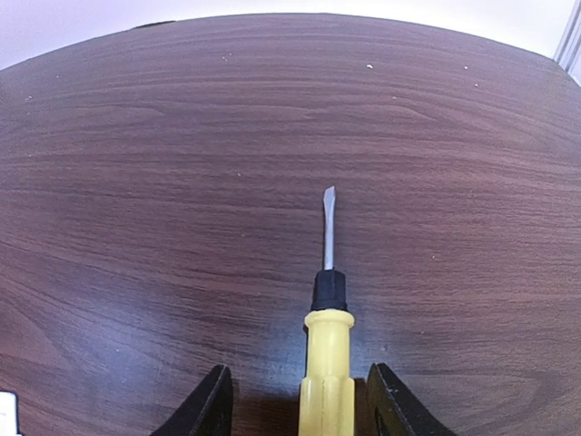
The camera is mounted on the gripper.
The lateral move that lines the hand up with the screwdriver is 0.8 cm to the right.
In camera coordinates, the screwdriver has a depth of 8.3 cm.
